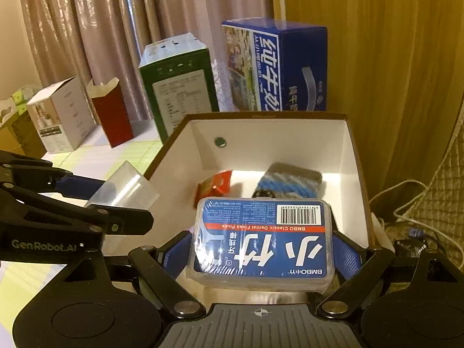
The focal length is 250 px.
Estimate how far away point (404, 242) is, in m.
0.611
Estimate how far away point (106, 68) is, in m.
1.280
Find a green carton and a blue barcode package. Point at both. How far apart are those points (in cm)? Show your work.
Green carton: at (176, 70), depth ≈ 38.3 cm
Blue barcode package: at (256, 244), depth ≈ 12.0 cm
Gap in the image plane ≈ 25.1 cm
Depth gap = 38.3 - 12.0 = 26.3 cm
Total distance = √(gap in the image plane² + depth gap²) = √(25.1² + 26.3²) = 36.4 cm
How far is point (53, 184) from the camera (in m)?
0.147
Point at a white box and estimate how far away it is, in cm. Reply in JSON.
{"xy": [59, 111], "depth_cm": 49.5}
